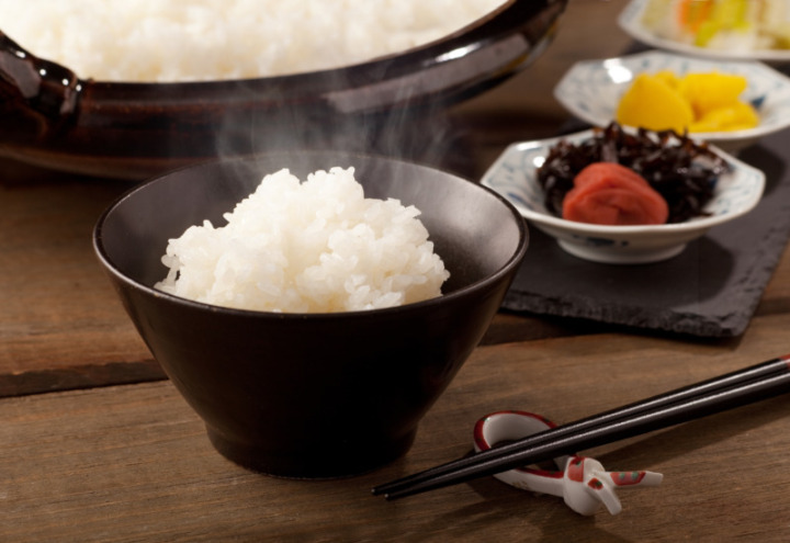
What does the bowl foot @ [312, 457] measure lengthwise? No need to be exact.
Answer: 5cm
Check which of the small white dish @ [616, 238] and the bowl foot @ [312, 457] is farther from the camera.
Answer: The small white dish
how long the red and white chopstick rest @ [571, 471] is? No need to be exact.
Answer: 5cm
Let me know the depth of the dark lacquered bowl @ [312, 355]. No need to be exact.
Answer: 36cm
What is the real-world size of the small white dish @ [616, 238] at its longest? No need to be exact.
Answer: 10cm
